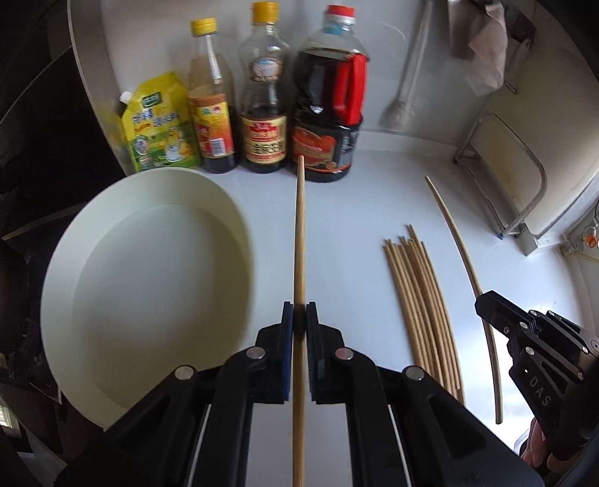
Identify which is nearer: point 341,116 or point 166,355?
point 166,355

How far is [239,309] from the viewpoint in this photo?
215 mm

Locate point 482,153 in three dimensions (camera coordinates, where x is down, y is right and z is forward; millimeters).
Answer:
(-202, 378, 329)

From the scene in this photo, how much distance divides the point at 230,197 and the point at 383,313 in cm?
20.6

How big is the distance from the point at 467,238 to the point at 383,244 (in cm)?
17.2

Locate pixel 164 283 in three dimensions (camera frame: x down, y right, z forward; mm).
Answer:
(36, -148, 220)

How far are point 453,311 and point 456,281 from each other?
4.7 centimetres

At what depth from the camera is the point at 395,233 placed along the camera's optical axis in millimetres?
303

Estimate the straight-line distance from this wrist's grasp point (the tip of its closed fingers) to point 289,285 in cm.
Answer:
12.7

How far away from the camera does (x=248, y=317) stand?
0.155 m

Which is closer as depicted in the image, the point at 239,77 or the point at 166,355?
the point at 166,355

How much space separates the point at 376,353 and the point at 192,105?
0.377 metres

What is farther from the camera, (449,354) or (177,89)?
(177,89)

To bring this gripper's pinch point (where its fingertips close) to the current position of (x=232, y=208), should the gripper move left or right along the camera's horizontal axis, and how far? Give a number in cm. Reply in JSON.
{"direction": "left", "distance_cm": 6.5}

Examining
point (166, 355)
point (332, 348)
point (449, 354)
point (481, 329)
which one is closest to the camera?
point (332, 348)

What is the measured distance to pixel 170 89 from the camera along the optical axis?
0.246 metres

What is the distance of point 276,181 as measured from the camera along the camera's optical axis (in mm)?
339

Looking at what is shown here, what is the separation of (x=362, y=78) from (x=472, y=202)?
0.334 m

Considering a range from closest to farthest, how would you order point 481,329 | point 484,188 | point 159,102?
point 481,329 → point 159,102 → point 484,188

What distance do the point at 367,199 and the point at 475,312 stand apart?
0.776ft

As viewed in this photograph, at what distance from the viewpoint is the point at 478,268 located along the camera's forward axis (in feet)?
0.922

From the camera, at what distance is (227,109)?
251mm

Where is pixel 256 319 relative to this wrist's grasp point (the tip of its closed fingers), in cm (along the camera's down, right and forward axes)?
(3.8, -4.5, 10.4)

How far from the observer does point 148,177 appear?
0.772 ft

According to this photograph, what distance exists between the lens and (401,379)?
62 millimetres

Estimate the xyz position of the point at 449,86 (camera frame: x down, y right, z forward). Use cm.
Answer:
(-30.4, 27.8, 27.1)

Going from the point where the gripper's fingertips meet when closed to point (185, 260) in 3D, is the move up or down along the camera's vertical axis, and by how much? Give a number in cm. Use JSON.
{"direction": "up", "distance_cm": 2.3}
